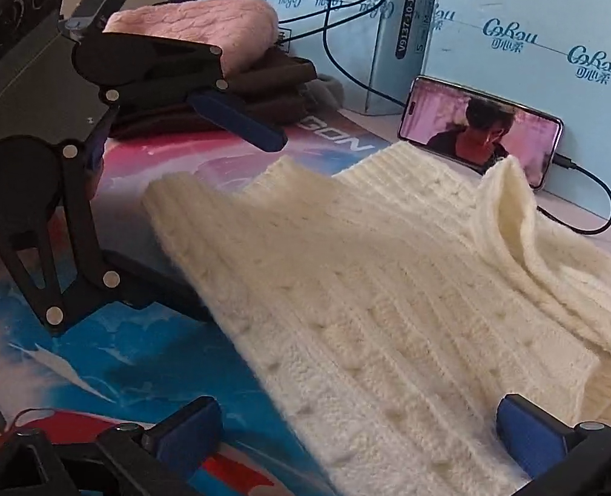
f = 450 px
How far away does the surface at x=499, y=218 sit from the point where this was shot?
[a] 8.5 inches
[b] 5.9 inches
a

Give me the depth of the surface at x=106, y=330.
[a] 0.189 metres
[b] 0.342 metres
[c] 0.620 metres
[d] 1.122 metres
a

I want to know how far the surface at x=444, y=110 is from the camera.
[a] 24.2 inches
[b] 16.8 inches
b

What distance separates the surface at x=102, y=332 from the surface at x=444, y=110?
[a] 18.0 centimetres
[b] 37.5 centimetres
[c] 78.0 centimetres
b

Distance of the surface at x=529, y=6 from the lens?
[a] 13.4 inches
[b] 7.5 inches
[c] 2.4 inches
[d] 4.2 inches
a

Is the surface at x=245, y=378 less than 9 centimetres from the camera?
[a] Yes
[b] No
b

